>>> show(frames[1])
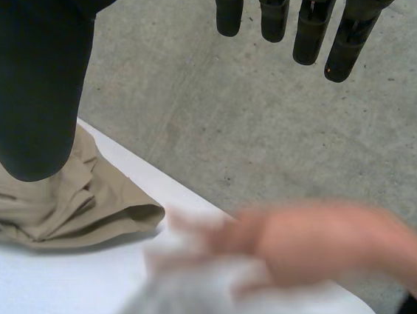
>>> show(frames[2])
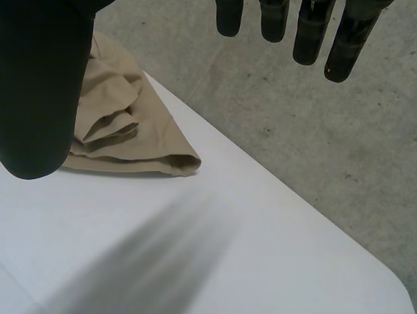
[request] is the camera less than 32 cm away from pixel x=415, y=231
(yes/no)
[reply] No
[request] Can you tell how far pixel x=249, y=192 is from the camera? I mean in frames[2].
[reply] 59.3 cm
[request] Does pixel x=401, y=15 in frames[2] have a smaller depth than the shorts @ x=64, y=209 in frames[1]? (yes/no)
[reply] No
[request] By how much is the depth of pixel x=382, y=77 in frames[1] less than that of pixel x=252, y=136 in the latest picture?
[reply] 11.6 cm
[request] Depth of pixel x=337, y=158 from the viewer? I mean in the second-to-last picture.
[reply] 63.9 cm
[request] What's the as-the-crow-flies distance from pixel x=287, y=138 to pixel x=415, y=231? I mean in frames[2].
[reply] 33.2 cm
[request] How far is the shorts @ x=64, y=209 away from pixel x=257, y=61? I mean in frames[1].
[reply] 49.3 cm
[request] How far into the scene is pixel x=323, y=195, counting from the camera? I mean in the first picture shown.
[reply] 66.1 cm
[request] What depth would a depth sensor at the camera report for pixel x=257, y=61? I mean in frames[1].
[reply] 65.2 cm
